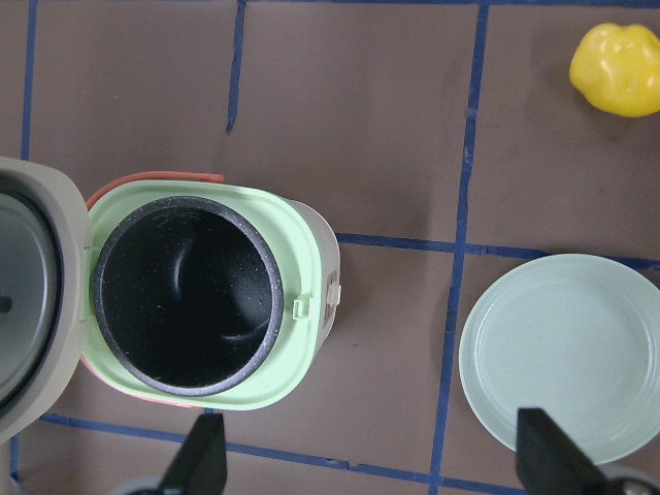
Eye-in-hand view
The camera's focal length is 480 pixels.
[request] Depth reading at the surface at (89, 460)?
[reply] 55.1 centimeters
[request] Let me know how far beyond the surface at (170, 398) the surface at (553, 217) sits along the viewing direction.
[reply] 11.5 centimeters
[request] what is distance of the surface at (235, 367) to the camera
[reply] 34.1 centimeters
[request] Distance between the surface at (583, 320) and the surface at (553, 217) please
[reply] 10.1 centimeters
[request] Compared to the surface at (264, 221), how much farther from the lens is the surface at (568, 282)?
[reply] 12.6 centimeters
